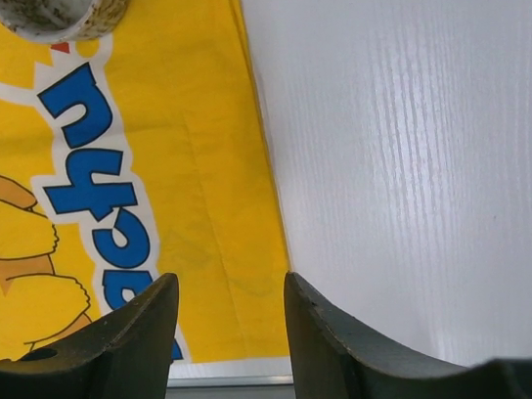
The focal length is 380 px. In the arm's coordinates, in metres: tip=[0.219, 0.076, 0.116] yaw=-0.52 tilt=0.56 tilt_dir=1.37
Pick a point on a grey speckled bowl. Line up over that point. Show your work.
Grey speckled bowl: at (49, 16)
Spot straight below the gripper: (263, 203)
Gap right in the picture ≈ -0.127 m
Gap up in the picture ≈ 0.108 m
Picture right, in the arm's axes = (cos(yaw), sin(yaw)) = (cos(-0.52), sin(-0.52)) = (0.868, -0.497)
Picture up, in the arm's axes = (-sin(yaw), cos(yaw)) = (0.497, 0.868)
Move = gap right · picture right + gap up · picture up = -0.127 · (0.868, -0.497) + 0.108 · (0.497, 0.868) = (-0.057, 0.157) m
Target = tip + move = (0.219, 0.076) + (-0.057, 0.157) = (0.162, 0.233) m
Length of the move = √((-0.057)² + 0.157²) = 0.167 m
Lined up already (within 0.02 m)? 0.167 ≥ 0.02, so no
